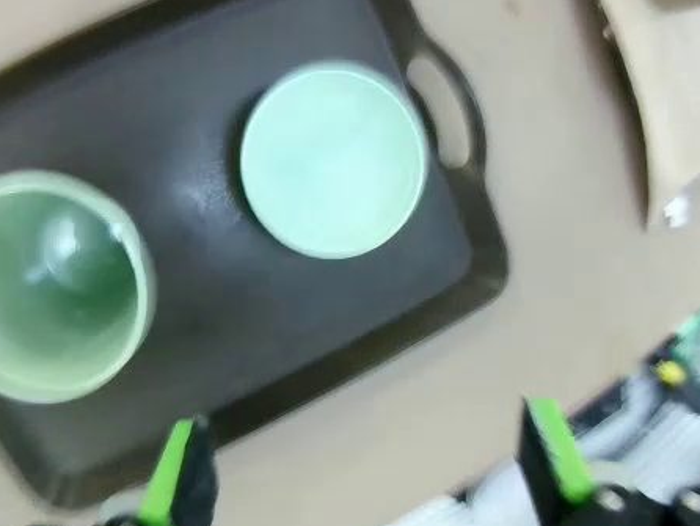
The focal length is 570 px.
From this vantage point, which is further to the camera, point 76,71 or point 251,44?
point 251,44

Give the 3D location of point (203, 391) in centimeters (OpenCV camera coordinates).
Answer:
(-10.1, 9.0, 38.2)

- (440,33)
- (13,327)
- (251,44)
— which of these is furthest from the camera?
(440,33)

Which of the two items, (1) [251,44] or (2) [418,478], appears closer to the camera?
(1) [251,44]

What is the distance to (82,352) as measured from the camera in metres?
0.242

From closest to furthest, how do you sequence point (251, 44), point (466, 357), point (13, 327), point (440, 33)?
point (13, 327)
point (251, 44)
point (440, 33)
point (466, 357)

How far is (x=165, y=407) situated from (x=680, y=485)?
87.4 cm

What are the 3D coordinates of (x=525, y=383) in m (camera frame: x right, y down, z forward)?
(0.152, 0.106, 0.476)

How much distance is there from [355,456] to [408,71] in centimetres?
29.4

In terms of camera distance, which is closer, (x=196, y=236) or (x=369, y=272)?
(x=196, y=236)

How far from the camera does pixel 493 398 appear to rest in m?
0.467

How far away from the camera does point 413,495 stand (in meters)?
0.459

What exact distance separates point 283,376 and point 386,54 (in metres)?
0.240

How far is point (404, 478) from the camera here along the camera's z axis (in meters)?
0.452

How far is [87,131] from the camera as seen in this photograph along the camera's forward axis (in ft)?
1.091

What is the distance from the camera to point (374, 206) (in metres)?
0.347

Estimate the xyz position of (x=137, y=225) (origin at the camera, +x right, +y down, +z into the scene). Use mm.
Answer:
(-138, -24, 352)

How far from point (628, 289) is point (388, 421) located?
0.855ft

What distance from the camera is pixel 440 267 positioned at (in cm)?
42.5

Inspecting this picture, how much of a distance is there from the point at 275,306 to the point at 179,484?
0.930ft

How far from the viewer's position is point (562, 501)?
99 millimetres

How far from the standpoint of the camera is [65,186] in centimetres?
19.1

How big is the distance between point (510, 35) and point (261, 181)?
243 mm
